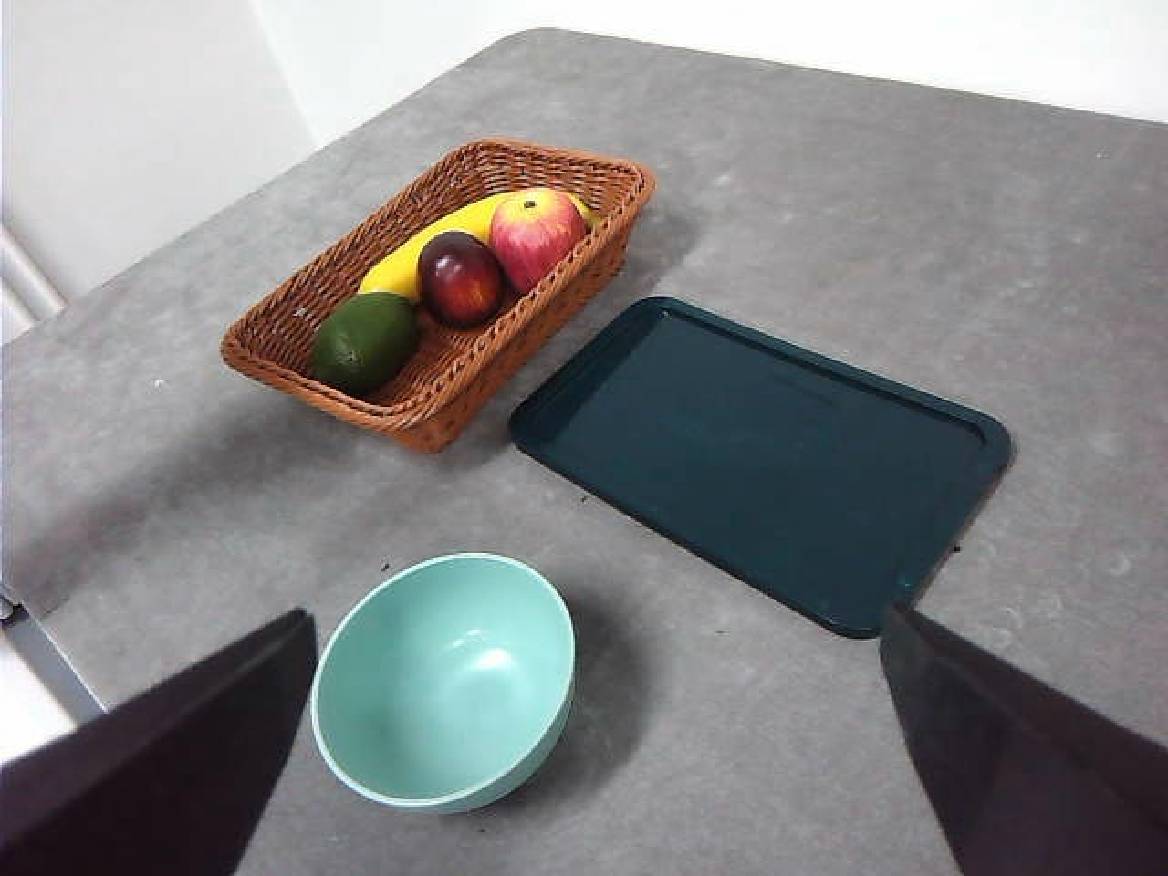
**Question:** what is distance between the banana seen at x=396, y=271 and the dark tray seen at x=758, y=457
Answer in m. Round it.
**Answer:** Looks like 0.30 metres.

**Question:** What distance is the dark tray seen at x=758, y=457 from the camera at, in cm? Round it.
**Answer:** It's 48 centimetres away.

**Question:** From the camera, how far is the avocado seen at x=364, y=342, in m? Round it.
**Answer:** Around 0.54 metres.

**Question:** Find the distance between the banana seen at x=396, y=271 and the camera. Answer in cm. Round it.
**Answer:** Depth: 60 centimetres.

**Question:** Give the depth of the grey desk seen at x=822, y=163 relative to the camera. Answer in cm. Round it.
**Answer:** 68 centimetres or so.

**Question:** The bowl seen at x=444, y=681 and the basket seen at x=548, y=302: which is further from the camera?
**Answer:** My answer is the basket.

